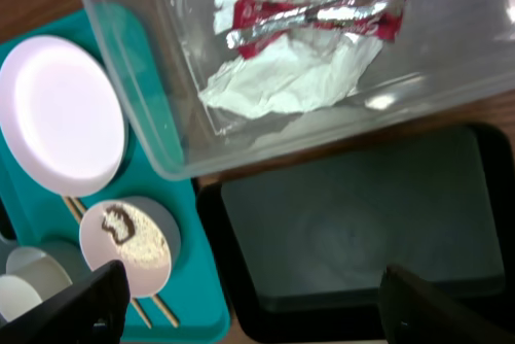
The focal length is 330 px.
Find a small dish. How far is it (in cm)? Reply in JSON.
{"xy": [60, 112], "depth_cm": 40.4}
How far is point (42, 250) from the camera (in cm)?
42.1
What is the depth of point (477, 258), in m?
0.303
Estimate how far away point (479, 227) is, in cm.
29.5
